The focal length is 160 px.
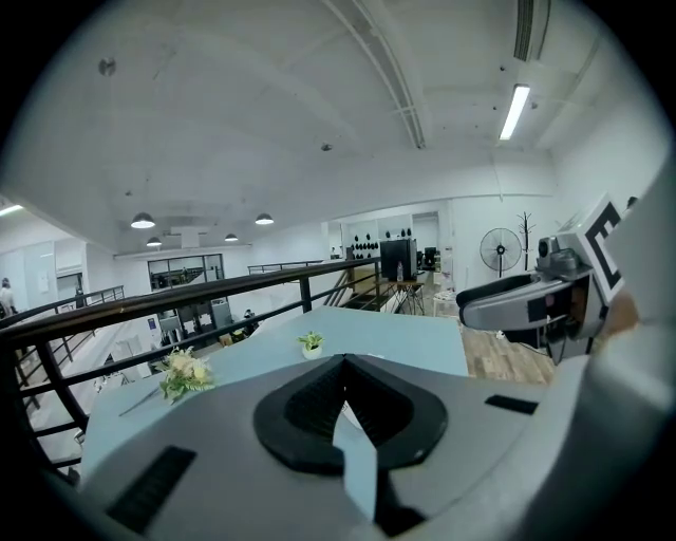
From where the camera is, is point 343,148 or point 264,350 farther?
point 343,148

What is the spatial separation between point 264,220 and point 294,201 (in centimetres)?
115.8

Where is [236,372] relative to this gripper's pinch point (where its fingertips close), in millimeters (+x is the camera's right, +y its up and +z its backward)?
(-324, -250, -276)

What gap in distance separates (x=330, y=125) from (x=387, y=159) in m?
1.51

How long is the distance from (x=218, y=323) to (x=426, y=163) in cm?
895.5

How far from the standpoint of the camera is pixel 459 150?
7.676 feet

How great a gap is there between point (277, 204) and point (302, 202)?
1.09 meters

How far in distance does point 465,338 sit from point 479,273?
185.2cm

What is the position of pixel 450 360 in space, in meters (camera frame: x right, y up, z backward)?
(0.323, -0.260, -0.379)

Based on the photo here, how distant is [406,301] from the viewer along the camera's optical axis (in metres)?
3.17

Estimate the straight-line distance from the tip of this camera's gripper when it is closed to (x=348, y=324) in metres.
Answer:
0.64

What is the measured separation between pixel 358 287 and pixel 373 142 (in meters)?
3.58

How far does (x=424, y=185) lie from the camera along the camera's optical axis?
289.6cm

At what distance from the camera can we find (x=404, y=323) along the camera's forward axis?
2.223ft

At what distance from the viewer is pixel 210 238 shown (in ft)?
15.88

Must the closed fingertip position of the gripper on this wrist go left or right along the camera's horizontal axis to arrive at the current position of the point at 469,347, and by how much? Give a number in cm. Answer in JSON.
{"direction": "right", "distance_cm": 145.2}

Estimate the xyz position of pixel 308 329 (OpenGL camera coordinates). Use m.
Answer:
(-0.145, -0.260, -0.703)

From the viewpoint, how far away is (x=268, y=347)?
1.784 ft

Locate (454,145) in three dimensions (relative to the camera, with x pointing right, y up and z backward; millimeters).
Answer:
(2381, 2664, -2365)

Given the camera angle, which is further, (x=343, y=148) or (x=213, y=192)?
(x=213, y=192)

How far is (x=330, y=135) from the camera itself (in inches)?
101.46

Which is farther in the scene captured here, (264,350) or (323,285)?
(323,285)

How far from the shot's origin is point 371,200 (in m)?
3.50

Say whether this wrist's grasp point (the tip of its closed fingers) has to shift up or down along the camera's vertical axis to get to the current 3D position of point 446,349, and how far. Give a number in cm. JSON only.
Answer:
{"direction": "down", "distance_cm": 19.9}

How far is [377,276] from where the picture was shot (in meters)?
2.17

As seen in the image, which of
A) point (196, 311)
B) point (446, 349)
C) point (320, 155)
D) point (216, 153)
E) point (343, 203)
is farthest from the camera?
point (196, 311)

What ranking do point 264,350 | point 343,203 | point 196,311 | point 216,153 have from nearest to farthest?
point 264,350, point 216,153, point 343,203, point 196,311
